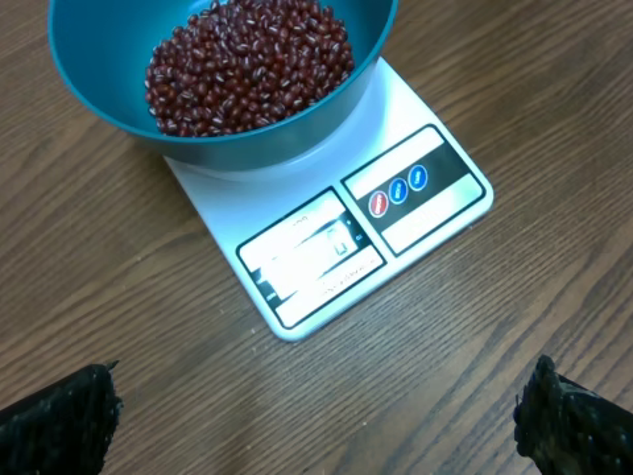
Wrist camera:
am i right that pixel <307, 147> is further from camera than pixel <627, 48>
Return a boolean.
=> false
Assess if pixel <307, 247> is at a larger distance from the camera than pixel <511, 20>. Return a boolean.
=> false
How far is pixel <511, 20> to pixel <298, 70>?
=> 0.180 metres
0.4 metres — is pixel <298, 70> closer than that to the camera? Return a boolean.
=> true
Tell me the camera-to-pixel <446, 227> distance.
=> 0.246 metres
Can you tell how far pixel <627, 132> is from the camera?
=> 0.270 metres
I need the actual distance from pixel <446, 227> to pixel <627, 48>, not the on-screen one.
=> 0.194 metres
